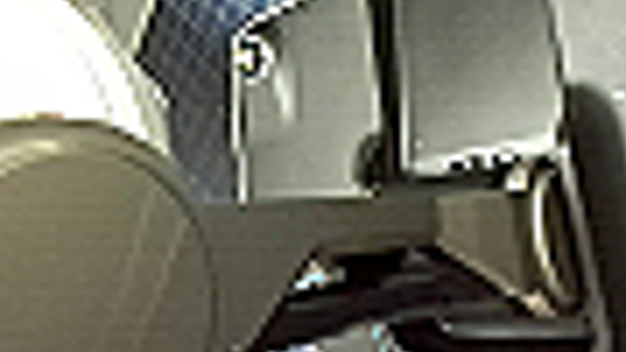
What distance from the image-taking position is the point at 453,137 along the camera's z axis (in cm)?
60.5

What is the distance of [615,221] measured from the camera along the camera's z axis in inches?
19.43

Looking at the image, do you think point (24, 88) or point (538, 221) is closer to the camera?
point (538, 221)

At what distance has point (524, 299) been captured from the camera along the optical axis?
45.8cm

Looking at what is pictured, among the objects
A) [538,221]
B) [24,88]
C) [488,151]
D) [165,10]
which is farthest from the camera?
[165,10]

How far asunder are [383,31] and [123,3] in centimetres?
83.1

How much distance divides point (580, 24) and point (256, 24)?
0.402 meters

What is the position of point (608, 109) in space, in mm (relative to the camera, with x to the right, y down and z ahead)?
(239, -54, 487)

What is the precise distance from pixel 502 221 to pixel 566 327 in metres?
0.139

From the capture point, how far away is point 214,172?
1271 mm

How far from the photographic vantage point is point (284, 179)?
0.733m

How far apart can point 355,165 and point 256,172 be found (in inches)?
6.33

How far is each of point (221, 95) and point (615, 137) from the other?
865 mm

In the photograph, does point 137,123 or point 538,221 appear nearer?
point 538,221

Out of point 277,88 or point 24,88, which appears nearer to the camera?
point 277,88

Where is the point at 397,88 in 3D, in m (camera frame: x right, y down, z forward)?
(0.091, -0.095, 0.656)

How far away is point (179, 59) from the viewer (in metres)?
1.314

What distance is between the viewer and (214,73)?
124.0 centimetres

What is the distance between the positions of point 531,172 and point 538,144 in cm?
9.1

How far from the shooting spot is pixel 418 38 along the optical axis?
64.3 centimetres

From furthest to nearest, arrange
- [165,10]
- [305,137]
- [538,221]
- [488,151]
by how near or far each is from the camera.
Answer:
[165,10] → [305,137] → [488,151] → [538,221]

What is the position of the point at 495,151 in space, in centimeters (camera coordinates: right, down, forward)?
(17.2, -2.3, 57.2)

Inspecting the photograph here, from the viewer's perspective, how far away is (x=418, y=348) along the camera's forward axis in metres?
0.592
